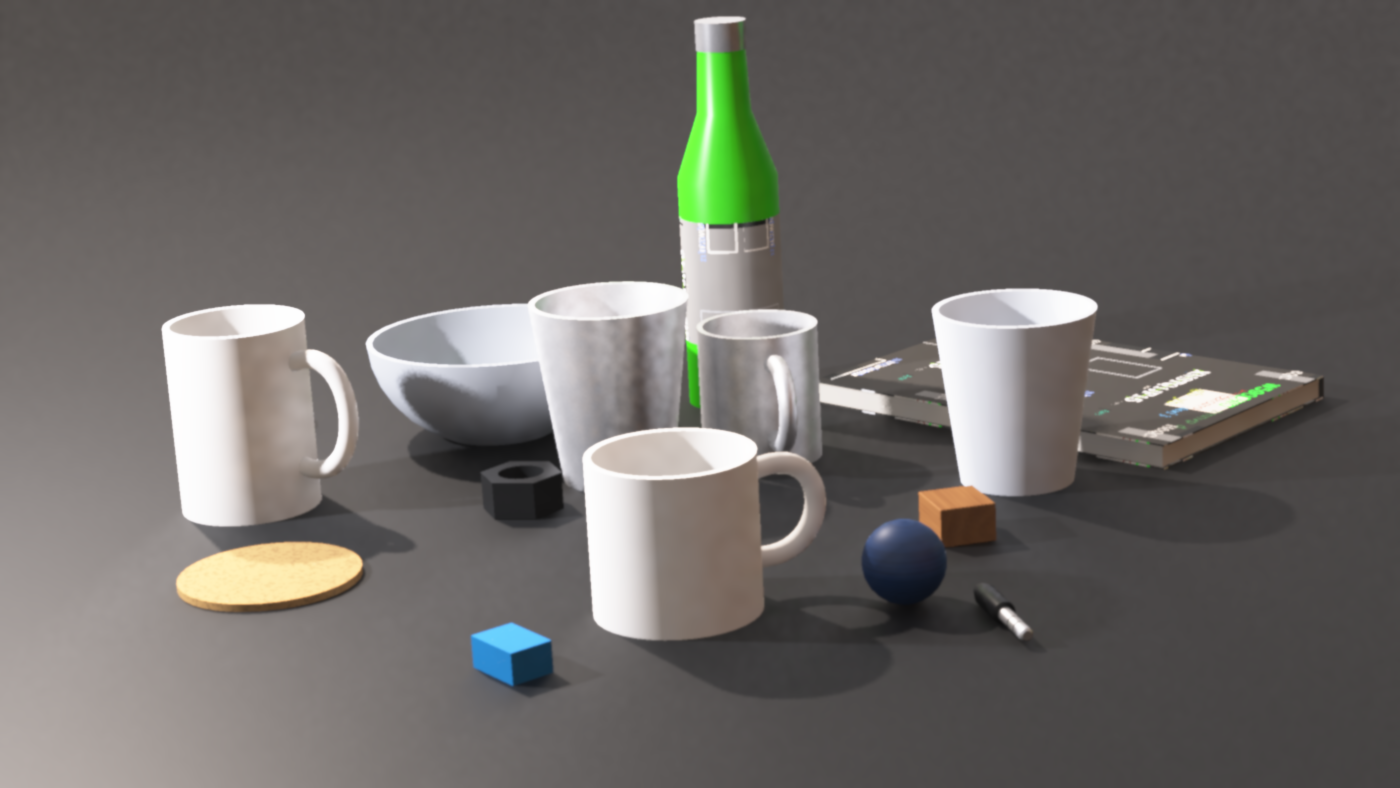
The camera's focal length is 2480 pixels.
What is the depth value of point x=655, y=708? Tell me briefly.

Its depth is about 1.05 m.

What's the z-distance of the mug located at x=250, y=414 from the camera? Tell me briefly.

Maybe 1.31 m.

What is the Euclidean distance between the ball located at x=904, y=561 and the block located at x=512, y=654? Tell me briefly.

Approximately 0.19 m.

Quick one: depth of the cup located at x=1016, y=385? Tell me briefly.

Roughly 1.28 m.

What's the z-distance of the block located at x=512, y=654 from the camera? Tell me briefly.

It's roughly 1.08 m from the lens.

